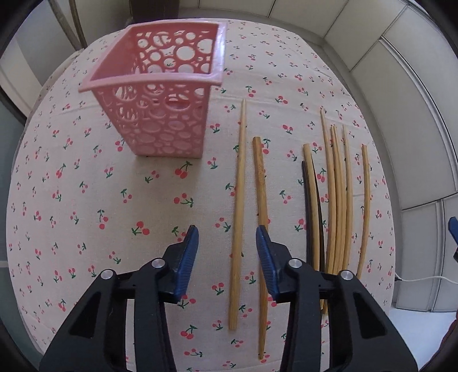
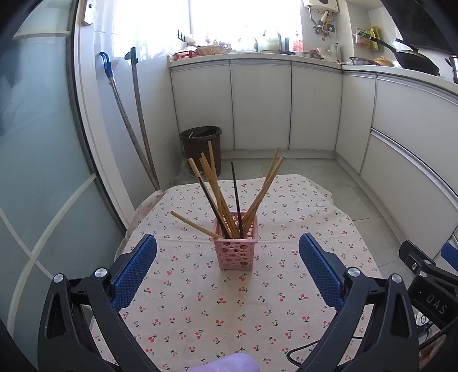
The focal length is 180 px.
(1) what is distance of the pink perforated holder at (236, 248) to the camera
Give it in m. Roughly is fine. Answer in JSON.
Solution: {"answer_m": 0.28}
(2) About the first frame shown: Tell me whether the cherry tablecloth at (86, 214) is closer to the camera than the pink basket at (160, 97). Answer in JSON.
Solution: {"answer": false}
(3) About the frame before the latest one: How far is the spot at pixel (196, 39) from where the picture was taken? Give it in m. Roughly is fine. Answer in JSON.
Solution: {"answer_m": 0.09}
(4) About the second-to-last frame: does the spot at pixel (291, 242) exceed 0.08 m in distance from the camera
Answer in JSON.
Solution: {"answer": true}
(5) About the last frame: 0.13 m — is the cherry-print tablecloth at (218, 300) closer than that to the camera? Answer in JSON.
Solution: {"answer": false}
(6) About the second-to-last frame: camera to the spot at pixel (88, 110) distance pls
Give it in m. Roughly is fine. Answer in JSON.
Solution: {"answer_m": 0.15}
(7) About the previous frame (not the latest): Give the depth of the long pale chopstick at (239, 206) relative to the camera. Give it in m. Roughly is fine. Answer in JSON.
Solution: {"answer_m": 0.16}
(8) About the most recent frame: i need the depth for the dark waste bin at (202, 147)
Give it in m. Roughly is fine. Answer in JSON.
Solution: {"answer_m": 0.98}
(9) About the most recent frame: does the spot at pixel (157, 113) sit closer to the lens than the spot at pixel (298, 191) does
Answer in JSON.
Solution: {"answer": false}
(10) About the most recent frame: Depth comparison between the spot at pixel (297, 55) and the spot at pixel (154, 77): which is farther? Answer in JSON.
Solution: {"answer": "spot at pixel (297, 55)"}
